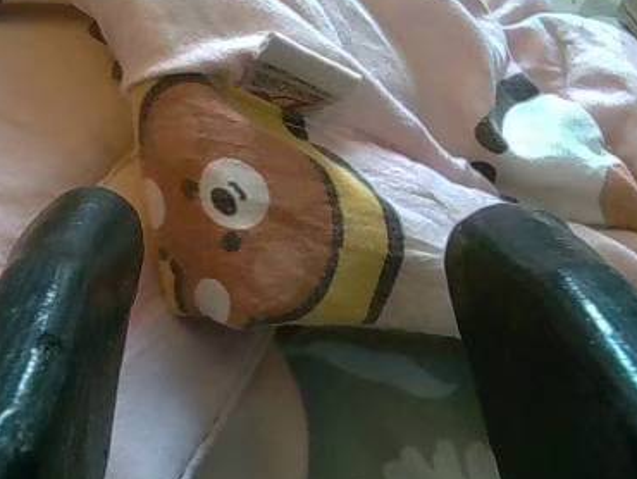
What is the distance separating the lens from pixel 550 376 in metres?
0.076

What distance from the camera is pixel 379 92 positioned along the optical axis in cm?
15.6

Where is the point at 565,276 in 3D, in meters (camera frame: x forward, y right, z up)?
(0.078, 0.026, -0.004)

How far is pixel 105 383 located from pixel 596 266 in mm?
58

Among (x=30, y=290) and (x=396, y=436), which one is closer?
(x=30, y=290)

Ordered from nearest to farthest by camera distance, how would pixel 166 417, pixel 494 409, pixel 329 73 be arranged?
pixel 494 409 → pixel 166 417 → pixel 329 73

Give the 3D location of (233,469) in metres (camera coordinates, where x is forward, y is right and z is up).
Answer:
(0.136, -0.017, -0.044)

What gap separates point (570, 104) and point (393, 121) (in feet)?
0.291

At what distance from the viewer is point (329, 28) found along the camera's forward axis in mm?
166

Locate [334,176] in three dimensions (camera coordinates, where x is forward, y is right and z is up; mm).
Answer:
(135, 3, 12)

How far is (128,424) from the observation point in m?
0.117

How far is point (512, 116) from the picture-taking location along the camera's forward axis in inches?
8.36

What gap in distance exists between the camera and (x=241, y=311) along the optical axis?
0.407 feet

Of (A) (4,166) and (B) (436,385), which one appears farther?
(B) (436,385)

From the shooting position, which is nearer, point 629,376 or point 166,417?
point 629,376

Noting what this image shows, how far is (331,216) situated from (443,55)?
0.292 ft

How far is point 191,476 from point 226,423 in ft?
0.044

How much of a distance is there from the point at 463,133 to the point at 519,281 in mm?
119

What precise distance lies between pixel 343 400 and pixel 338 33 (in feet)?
0.319

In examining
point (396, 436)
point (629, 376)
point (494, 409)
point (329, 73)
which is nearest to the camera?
point (629, 376)

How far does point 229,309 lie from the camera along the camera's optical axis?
12.4 cm

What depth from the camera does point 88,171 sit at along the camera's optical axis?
0.149 m

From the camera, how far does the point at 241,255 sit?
0.406 feet
